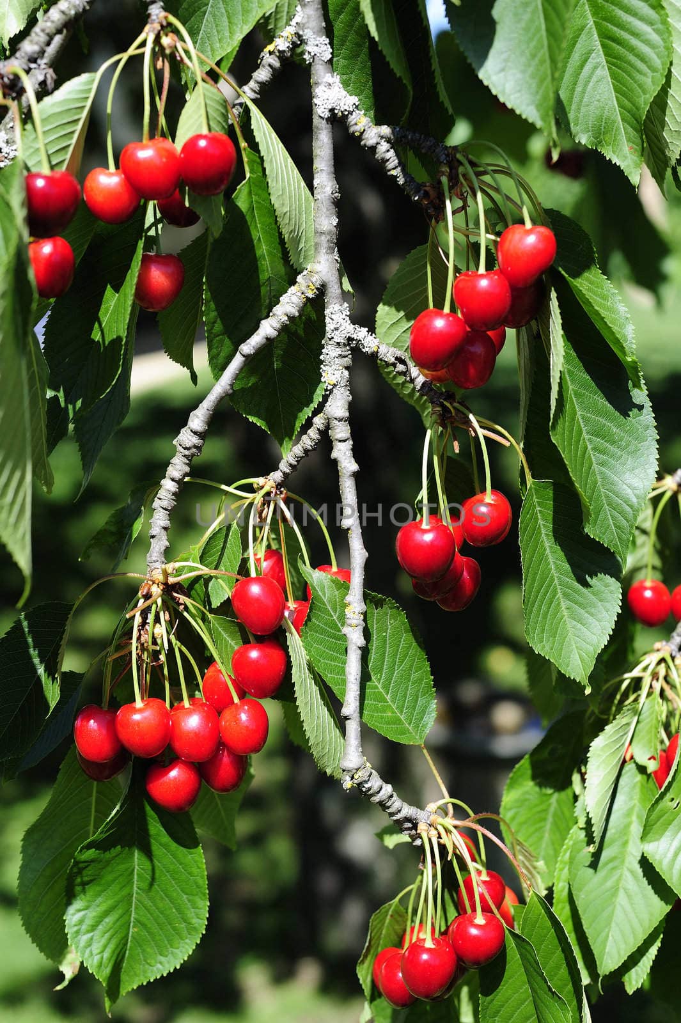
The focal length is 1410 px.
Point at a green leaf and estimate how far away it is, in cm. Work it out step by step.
Location: (137, 895)
Edges: (117, 1000), (139, 779)
Size in pixels = sqrt((139 - 117)^2 + (1000 - 779)^2) = 222 px
True size ≈ 8.5 cm
Distance = focal length * true size / size in pixels = 1410 * 8.5 / 222 = 54.0 cm
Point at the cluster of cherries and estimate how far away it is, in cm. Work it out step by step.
Location: (122, 204)
Edges: (30, 257), (234, 155)
Size in pixels = sqrt((234 - 30)^2 + (257 - 155)^2) = 228 px
True size ≈ 7.8 cm
Distance = focal length * true size / size in pixels = 1410 * 7.8 / 228 = 48.2 cm
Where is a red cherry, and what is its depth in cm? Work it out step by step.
Location: (525, 253)
Edges: (508, 282), (543, 225)
Size in pixels = sqrt((543 - 508)^2 + (282 - 225)^2) = 67 px
True size ≈ 2.4 cm
Distance = focal length * true size / size in pixels = 1410 * 2.4 / 67 = 50.5 cm
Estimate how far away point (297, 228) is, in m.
0.551
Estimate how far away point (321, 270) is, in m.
0.552
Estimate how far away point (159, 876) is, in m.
0.546
